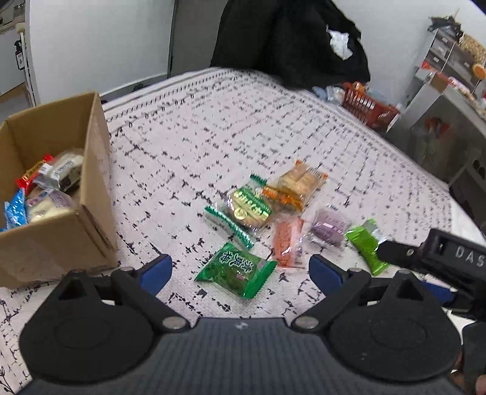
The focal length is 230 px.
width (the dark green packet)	4.9 centimeters
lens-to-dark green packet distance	17.5 centimeters
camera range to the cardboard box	14.9 centimeters
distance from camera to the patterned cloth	37.8 centimeters
